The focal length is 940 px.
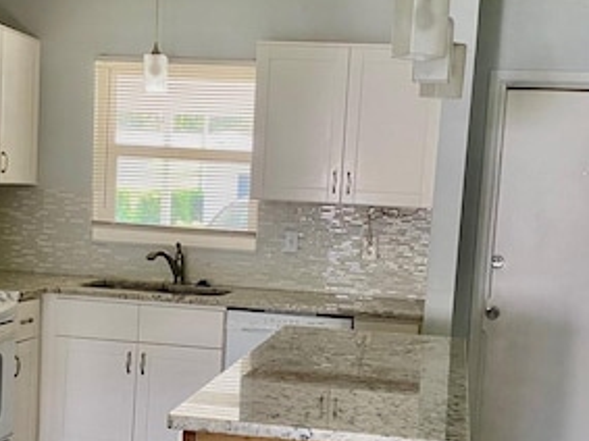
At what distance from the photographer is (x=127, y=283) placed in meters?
4.83

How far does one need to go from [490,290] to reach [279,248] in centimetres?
109

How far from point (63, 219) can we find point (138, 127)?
63 centimetres

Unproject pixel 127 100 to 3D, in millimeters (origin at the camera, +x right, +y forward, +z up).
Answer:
(-885, 5042, 629)

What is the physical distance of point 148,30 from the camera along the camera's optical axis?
4943mm

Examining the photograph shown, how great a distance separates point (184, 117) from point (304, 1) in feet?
2.82

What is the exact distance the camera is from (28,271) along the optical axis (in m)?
5.01

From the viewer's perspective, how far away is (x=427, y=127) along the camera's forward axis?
14.4 feet

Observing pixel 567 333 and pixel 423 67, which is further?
pixel 567 333

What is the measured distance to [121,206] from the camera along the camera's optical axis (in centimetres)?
502

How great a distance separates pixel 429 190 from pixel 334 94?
637mm

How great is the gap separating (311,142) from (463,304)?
1.16m

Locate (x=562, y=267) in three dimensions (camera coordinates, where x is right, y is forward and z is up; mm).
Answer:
(1346, 4714, -239)

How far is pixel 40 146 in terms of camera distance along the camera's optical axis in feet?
16.5

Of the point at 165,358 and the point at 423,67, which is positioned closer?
the point at 423,67

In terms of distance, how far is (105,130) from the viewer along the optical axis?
16.5 ft

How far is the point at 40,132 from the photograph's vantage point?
5035mm

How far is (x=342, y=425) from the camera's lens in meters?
1.93

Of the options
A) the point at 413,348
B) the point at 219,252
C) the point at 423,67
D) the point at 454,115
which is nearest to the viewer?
the point at 423,67

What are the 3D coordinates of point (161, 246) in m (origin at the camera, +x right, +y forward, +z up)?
(-0.70, 4.94, -0.14)

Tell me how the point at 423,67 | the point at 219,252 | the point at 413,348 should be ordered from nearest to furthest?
1. the point at 423,67
2. the point at 413,348
3. the point at 219,252

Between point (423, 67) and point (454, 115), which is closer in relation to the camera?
point (423, 67)

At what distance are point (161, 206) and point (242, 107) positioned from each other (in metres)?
0.68
